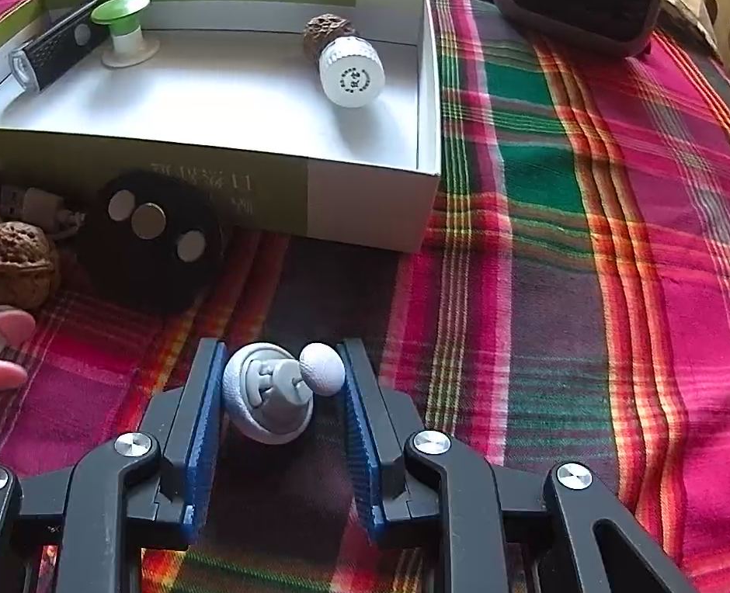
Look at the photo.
Q: which of the white suction knob at (272, 396) and the black round disc at (155, 241) does the camera see from farther away
A: the black round disc
Q: which of the open green-and-white box at (202, 171) and the green knob at (122, 23) does the camera see from farther away
A: the green knob
Q: which of the torch at (54, 46) and the point at (483, 423) does the camera see from farther away
A: the torch at (54, 46)
Q: which of the white cap at (351, 74) and the small charger plug at (39, 203) does the camera see from farther away
A: the white cap
Q: which of the point at (322, 351) and the point at (642, 4) does the camera see from farther away
A: the point at (642, 4)
